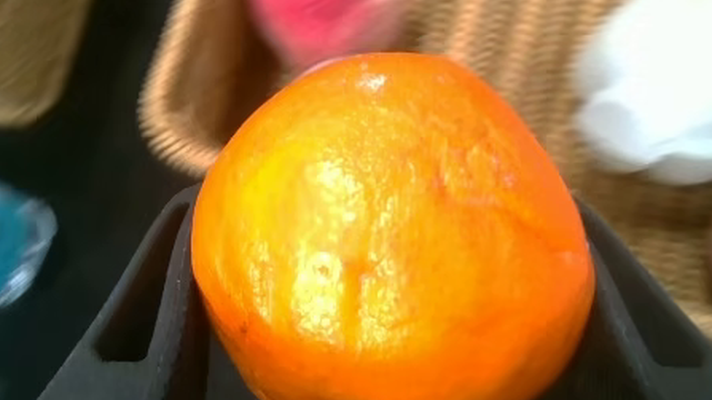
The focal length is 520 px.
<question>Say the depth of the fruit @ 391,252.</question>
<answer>Estimated at 0.075 metres.</answer>
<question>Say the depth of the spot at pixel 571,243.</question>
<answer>Estimated at 0.085 metres.</answer>
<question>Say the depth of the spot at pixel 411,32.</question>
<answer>Estimated at 0.266 metres.</answer>
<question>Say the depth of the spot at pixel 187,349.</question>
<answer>Estimated at 0.084 metres.</answer>
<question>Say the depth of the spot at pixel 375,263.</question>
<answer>Estimated at 0.074 metres.</answer>
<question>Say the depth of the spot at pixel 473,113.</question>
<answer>Estimated at 0.087 metres.</answer>
